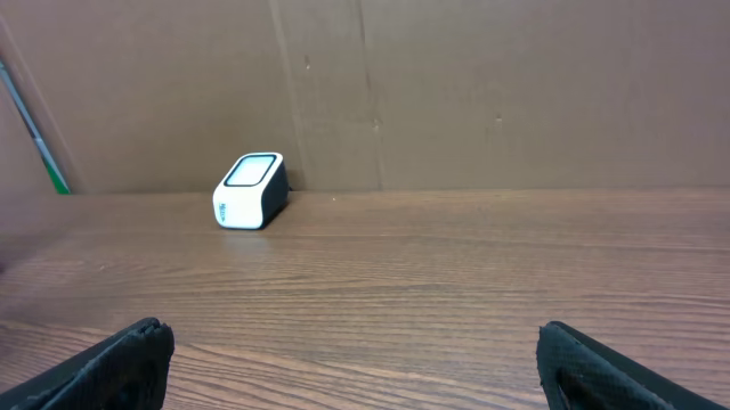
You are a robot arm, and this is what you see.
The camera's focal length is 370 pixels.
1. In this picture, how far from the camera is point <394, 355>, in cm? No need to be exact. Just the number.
32
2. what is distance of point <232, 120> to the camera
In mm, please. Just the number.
693
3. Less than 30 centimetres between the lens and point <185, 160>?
No
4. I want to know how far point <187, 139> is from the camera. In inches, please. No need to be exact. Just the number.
29
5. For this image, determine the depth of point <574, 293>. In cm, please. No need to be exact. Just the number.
36
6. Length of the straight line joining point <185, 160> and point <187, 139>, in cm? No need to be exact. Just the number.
5
